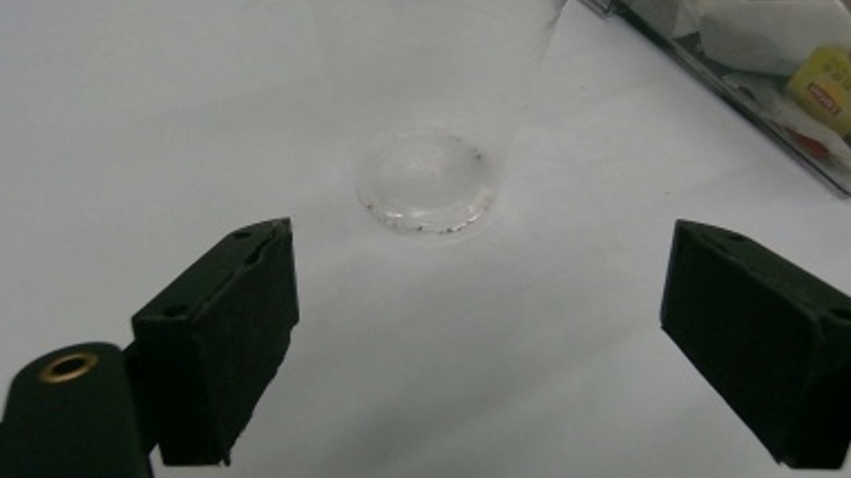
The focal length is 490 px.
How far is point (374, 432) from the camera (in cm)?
12.3
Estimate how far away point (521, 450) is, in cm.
12.2
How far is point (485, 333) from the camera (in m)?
0.14
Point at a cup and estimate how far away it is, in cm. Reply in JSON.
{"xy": [434, 18], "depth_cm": 8.7}
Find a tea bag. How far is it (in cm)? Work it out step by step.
Pixel: (760, 34)
Edges: (780, 75), (782, 1)
Apparent size = √((782 − 780)² + (75 − 1)²) = 74 px
True size ≈ 2.6 cm
Depth = focal length × true size ÷ apparent size = 490 × 2.6 ÷ 74 = 17.2 cm
